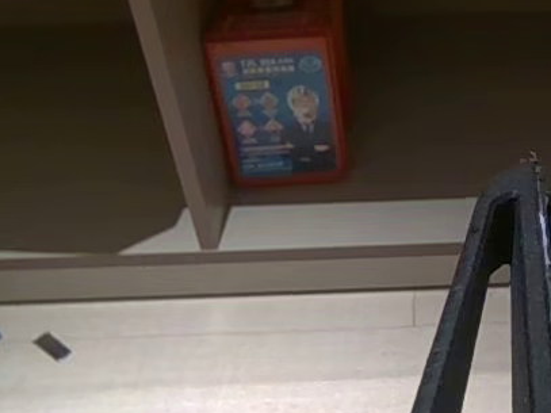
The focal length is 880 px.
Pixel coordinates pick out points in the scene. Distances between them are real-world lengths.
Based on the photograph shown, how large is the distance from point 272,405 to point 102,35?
66.0 cm

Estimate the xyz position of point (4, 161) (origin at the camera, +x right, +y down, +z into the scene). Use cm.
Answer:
(-31.7, -5.4, 116.6)

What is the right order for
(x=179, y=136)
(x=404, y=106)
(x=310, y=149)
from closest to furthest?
(x=179, y=136) < (x=310, y=149) < (x=404, y=106)

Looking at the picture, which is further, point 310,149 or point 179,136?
point 310,149

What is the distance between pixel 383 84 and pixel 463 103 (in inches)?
4.50

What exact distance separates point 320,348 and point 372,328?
0.203ft

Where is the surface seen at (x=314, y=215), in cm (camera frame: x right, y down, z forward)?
(4.9, 1.0, 101.8)

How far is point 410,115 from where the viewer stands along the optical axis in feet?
3.670

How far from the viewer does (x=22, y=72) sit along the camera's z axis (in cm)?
130.2

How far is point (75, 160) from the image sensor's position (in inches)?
45.08

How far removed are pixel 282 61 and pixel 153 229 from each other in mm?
240

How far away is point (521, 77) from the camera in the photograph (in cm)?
114.7

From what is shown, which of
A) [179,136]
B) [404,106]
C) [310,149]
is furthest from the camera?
[404,106]

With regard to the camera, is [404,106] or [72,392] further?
[404,106]

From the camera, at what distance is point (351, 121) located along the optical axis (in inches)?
43.59

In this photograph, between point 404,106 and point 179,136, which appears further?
point 404,106

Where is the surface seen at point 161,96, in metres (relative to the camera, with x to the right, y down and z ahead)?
(-0.100, -0.103, 0.871)

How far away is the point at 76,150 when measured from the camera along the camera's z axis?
1158mm

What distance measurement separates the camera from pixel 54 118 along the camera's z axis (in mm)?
1217

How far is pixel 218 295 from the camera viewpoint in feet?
3.418

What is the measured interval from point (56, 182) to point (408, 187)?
0.417 m

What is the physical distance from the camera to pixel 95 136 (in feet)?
3.855

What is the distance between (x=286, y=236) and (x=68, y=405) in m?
0.283
